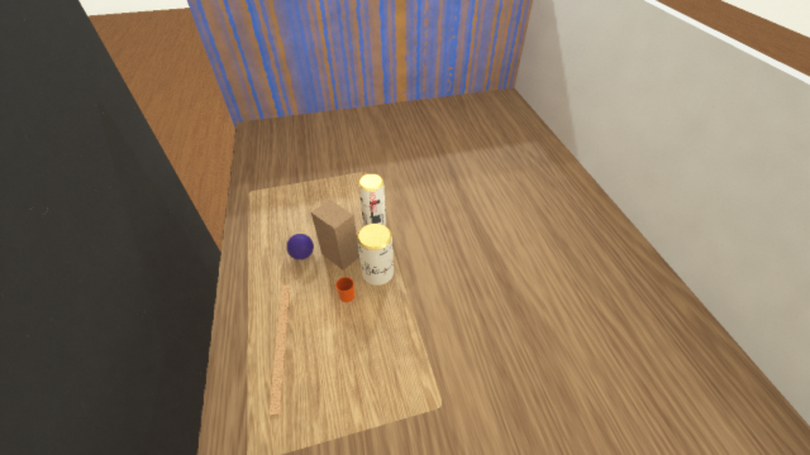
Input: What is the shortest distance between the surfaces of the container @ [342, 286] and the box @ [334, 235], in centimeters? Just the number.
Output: 5
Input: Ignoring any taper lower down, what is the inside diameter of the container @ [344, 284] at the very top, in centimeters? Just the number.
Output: 3
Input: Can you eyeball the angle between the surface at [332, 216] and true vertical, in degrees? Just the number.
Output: 89
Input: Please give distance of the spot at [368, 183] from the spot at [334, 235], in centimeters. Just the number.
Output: 14
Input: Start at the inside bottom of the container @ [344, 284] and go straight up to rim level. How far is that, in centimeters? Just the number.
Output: 3
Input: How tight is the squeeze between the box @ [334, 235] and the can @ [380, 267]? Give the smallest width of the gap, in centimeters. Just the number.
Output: 3
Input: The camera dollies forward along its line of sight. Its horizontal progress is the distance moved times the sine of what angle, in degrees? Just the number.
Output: 43
